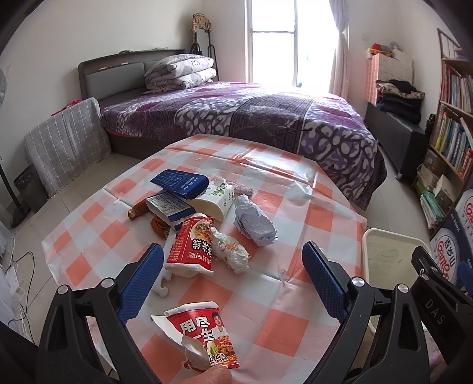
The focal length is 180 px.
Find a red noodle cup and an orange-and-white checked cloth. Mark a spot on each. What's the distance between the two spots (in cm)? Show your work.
Red noodle cup: at (189, 258), depth ~ 22.2 cm
Orange-and-white checked cloth: at (280, 327), depth ~ 18.0 cm
Offset across the image ~ 14.4 cm
Depth offset = 22.2 - 18.0 = 4.2 cm
Straight-line distance = sqrt(offset across the image**2 + depth offset**2) = sqrt(14.4**2 + 4.2**2) = 15.0 cm
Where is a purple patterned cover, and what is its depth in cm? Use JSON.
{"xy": [317, 127], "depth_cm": 52.2}
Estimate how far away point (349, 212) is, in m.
0.34
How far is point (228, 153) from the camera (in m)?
0.51
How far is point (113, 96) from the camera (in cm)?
131.4
